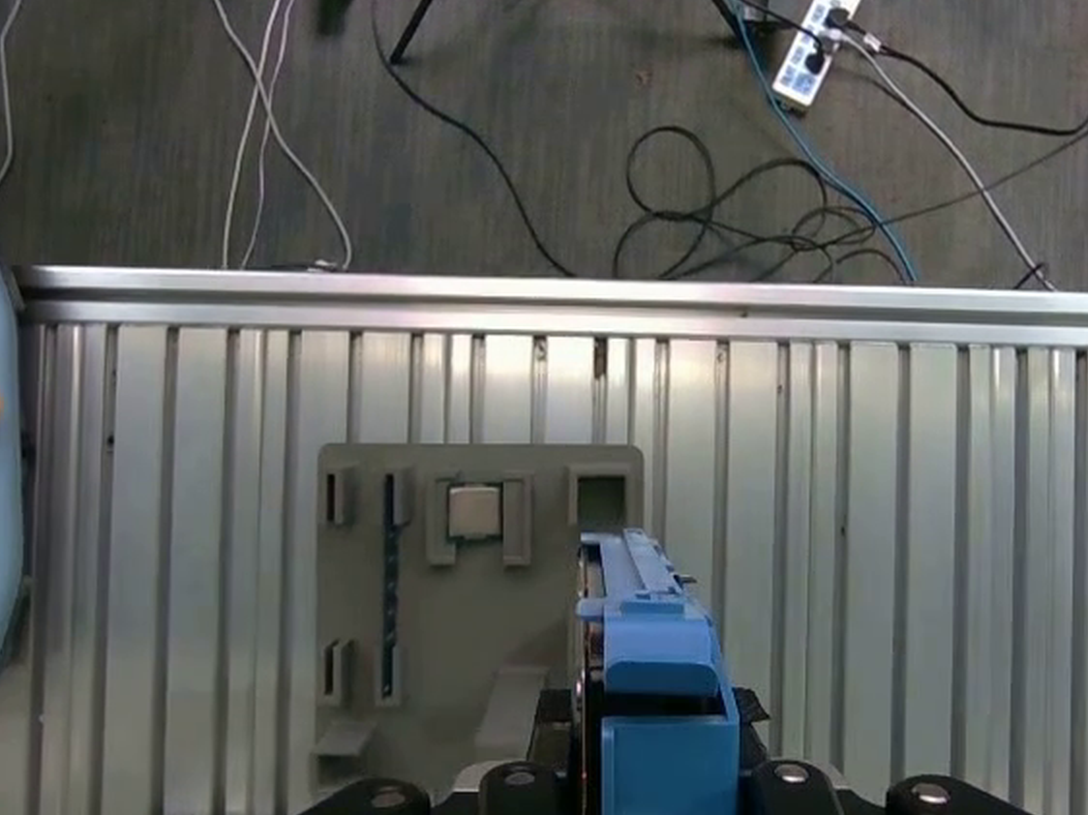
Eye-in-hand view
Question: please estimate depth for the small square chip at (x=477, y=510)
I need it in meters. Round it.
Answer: 0.48 meters

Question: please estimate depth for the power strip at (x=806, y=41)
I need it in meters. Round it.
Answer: 1.34 meters

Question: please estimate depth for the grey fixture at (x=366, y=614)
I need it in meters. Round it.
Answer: 0.49 meters

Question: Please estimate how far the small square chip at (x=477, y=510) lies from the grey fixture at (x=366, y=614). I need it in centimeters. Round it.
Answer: 10 centimeters

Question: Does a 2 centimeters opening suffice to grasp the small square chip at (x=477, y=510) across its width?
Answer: no

